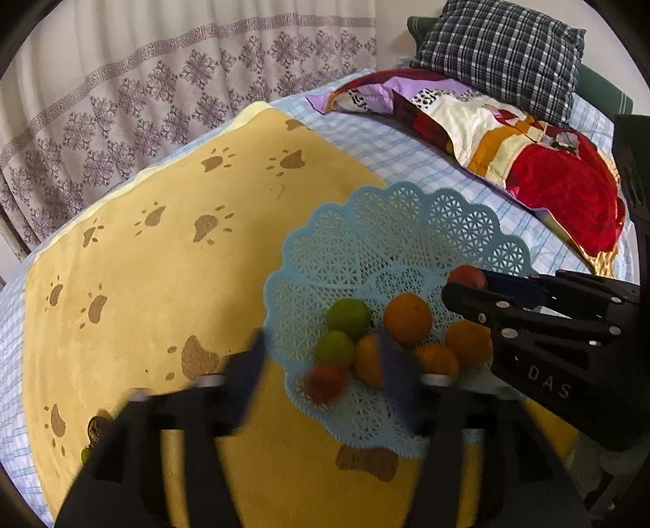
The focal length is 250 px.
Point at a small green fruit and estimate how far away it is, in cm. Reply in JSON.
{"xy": [335, 349], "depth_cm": 16.1}
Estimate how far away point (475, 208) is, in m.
0.19
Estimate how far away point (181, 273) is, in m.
0.25
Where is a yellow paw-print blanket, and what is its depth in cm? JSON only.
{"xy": [147, 290], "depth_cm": 23.8}
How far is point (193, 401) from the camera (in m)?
0.06
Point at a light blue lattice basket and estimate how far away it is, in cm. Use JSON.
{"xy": [398, 239], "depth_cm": 23.3}
